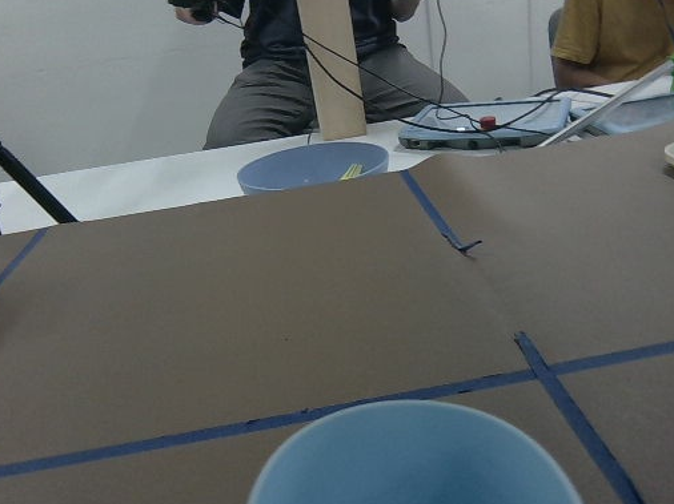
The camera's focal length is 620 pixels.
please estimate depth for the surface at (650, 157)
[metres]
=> Depth: 0.629 m.
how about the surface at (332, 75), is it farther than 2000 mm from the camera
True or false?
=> False
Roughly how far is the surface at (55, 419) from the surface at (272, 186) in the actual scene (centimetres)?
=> Just about 50.4 cm.
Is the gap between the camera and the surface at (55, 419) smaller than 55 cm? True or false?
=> True
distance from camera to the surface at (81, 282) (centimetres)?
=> 54.5 cm, roughly.
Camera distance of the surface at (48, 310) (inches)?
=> Maybe 19.8 in.
